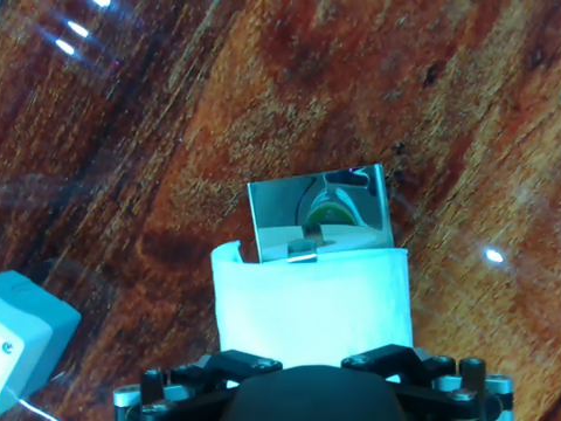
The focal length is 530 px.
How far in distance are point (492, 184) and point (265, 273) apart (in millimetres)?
188

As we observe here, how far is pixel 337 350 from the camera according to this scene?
27.4 centimetres

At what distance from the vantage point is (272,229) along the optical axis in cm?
39.1

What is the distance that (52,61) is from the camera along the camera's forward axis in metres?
0.412

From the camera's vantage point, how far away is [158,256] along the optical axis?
410 millimetres

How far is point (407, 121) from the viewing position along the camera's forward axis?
37.3cm

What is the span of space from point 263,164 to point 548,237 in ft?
0.692

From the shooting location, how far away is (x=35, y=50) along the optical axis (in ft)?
1.357

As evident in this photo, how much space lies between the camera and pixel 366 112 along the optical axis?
0.377 metres

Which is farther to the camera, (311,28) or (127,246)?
(127,246)

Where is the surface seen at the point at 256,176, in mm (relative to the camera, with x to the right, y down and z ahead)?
(-18, -26, 393)

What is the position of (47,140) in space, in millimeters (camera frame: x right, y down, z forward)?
(-177, -53, 417)

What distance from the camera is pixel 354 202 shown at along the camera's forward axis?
0.379 m

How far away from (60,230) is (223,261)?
0.584ft

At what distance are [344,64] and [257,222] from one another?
0.130 metres

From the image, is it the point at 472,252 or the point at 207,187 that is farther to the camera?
the point at 207,187

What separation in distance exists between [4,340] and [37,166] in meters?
0.136

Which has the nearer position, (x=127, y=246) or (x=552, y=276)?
(x=552, y=276)

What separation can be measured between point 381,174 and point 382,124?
3.6 cm

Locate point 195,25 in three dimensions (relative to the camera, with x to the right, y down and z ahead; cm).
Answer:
(-6.1, -13.5, 39.3)

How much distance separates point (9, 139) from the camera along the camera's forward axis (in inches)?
16.64
